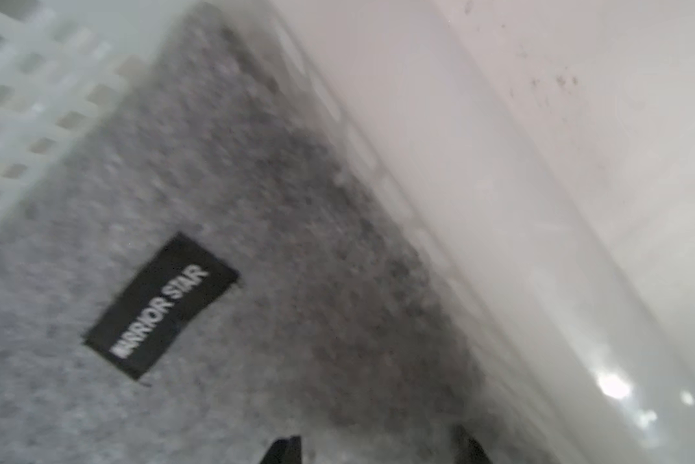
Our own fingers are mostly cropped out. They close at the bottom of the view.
Estimate the straight-line distance from the gripper tips to the scarf at (15, 433).
a. 10 centimeters
b. 4 centimeters
c. 6 centimeters
d. 3 centimeters
Answer: a. 10 centimeters
Q: how far are the fingertips from the black label at (160, 305)?
a. 4 centimeters
b. 7 centimeters
c. 2 centimeters
Answer: b. 7 centimeters
